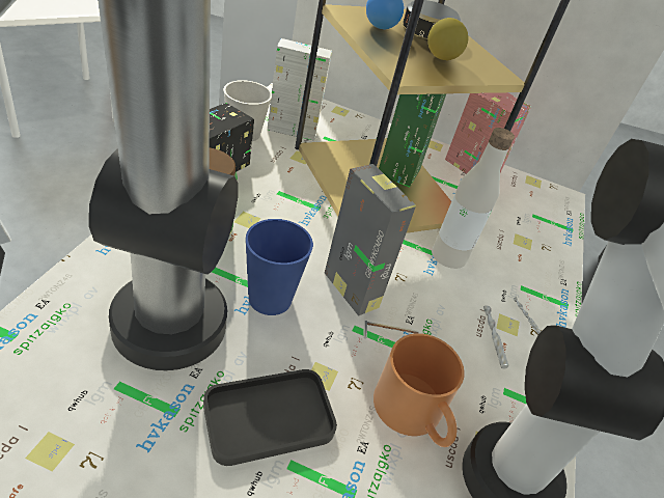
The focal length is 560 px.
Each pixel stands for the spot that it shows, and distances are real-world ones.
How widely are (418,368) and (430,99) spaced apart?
1.448ft

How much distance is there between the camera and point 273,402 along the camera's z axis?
652 mm

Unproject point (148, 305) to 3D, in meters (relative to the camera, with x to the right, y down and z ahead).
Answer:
(-0.203, 0.063, 0.626)

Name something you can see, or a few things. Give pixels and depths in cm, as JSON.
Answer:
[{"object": "box", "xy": [481, 127], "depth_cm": 103.9}, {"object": "cup", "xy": [272, 276], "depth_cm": 68.6}, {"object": "tray", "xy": [268, 416], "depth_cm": 63.7}]

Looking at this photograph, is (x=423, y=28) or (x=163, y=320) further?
(x=423, y=28)

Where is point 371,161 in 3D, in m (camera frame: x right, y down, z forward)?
(0.056, -0.123, 0.787)

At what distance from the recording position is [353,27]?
2.739 ft

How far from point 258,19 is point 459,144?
4.625 ft

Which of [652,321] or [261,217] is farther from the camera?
[261,217]

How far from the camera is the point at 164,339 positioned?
65.0 centimetres

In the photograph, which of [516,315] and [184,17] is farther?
[516,315]

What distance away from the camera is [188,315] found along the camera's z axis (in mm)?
649

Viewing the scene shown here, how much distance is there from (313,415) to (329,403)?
23mm

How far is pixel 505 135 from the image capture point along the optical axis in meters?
0.754

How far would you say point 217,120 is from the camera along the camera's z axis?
0.902 metres

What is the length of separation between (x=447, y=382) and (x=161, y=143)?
0.425 m

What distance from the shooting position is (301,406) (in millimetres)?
655

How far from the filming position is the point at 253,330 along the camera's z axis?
0.727m
